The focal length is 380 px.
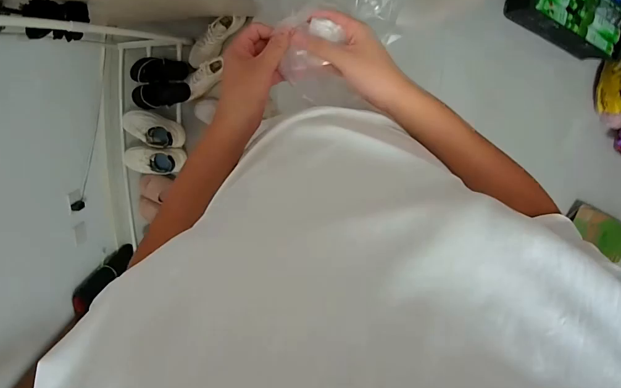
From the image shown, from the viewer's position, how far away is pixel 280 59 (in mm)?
413

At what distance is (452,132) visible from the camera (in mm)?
396

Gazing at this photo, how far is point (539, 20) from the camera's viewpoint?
3.837ft

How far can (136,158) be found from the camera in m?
1.391

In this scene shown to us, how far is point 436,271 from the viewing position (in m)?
0.229

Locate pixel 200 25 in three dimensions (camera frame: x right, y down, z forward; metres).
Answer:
(-0.420, -0.628, 1.287)

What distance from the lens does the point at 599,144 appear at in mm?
1334

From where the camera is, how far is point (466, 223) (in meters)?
0.249

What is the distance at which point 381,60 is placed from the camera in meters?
0.413

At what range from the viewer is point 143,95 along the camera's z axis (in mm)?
1314

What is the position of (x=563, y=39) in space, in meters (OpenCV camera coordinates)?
(1.017, -0.625, 1.200)

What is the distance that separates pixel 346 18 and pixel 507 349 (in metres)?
0.380

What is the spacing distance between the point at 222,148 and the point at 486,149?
291mm

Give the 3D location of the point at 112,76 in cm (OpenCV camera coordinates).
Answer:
(-85.6, -49.5, 142.4)
